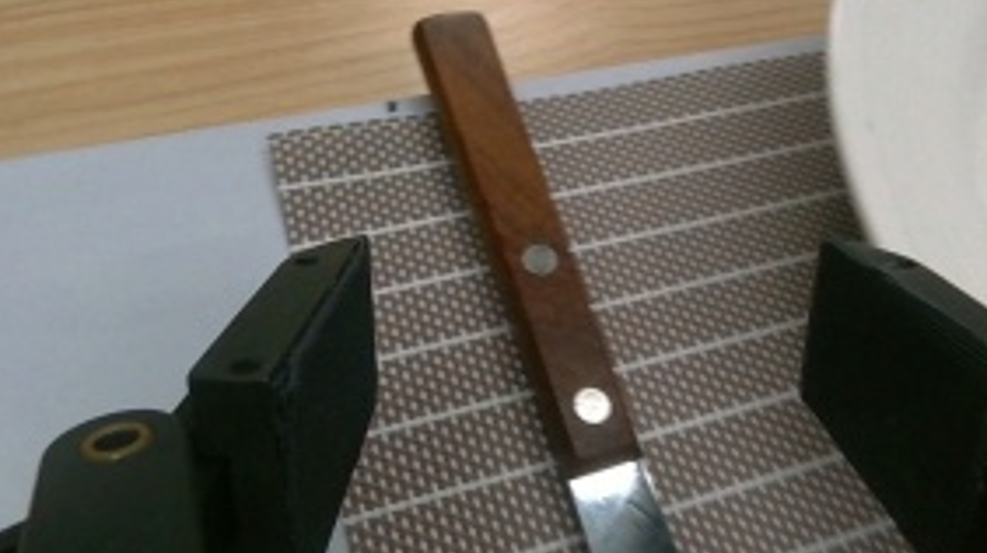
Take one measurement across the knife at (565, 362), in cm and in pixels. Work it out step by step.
True span ≈ 1.3 cm
Endpoints: (531, 375), (604, 349)
Span in pixels = √((604 − 531)² + (375 − 349)²) = 77 px
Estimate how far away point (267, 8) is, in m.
0.199
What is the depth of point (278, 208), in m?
0.146
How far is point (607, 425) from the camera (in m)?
0.122
